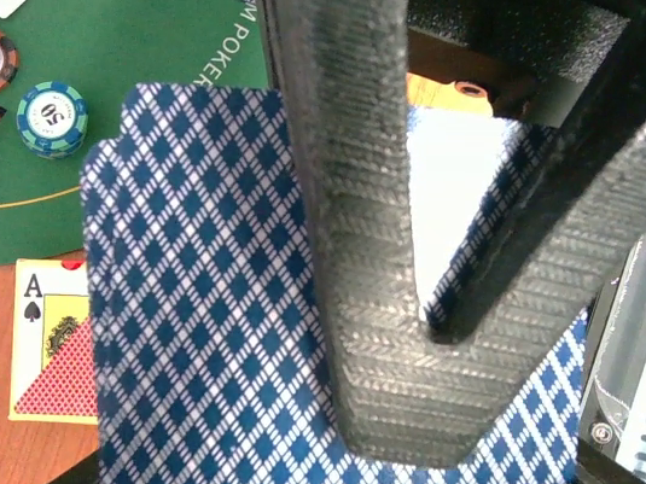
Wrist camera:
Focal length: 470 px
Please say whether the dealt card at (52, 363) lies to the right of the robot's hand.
no
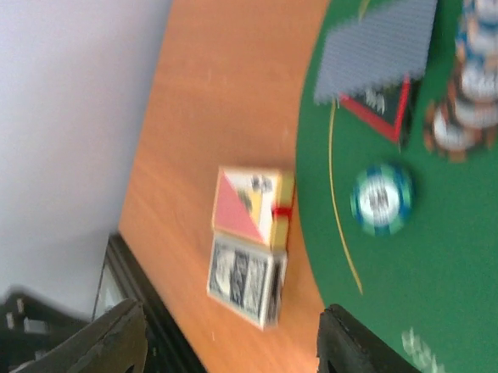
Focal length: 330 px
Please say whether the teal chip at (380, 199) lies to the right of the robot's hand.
yes
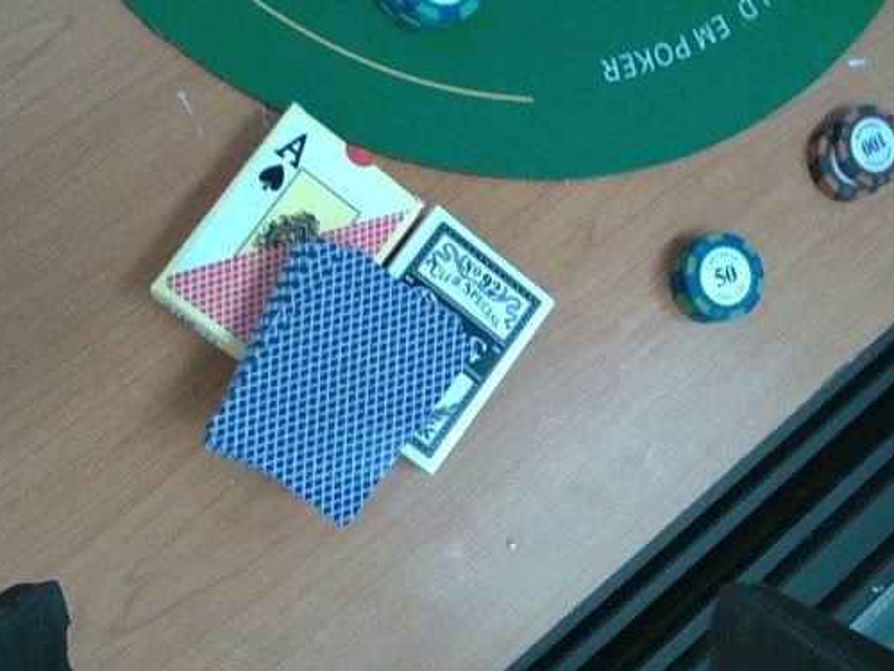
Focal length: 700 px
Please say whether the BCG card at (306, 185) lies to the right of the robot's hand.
no
